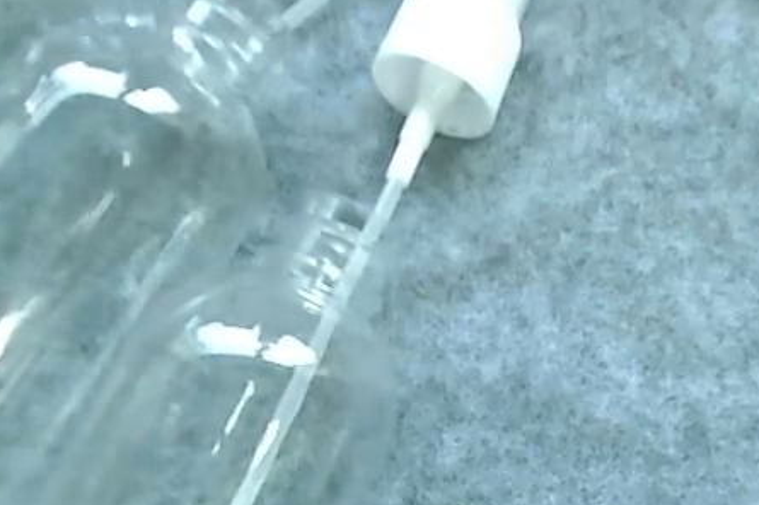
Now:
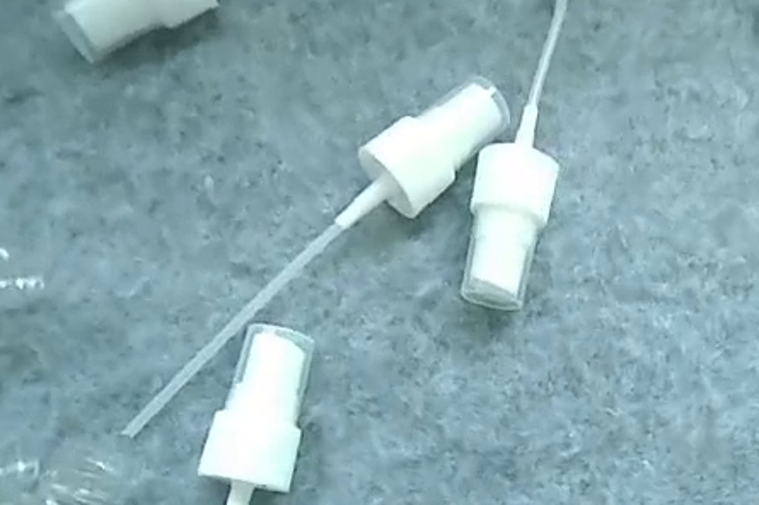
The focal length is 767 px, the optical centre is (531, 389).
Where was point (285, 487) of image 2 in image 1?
[492, 115]
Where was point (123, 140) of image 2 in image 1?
out of view
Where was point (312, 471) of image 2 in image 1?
[521, 125]
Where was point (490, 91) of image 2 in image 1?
out of view
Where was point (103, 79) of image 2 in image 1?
out of view
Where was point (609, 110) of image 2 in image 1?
out of view
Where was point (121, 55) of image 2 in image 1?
out of view
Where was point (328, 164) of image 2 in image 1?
out of view
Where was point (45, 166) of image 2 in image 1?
out of view
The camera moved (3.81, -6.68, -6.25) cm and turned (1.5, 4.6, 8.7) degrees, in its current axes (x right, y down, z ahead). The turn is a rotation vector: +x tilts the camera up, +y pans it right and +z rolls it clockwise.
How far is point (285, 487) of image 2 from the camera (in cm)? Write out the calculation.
Match in image 1: (492, 115)
Lens distortion: small
With the camera's turn undone = (492, 115) rotated by (-1.5, -4.6, -8.7) degrees = (391, 149)
Parallax in y = 149 − 487 = -338 px
Pixels from centre = 149 − 389 = -240 px
Depth = (focal length × move down − pixels from centre × move ahead) / parallax = (767 × (-6.68) − (-240) × (-6.25)) / (-338) = (-5123.56 − 1500) / (-338) = -6623.56 / (-338) = 19.6 cm
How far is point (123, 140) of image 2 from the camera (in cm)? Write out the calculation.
Match in image 1: out of view, so can't triangulate
Estimated depth ≈ 22.3 cm
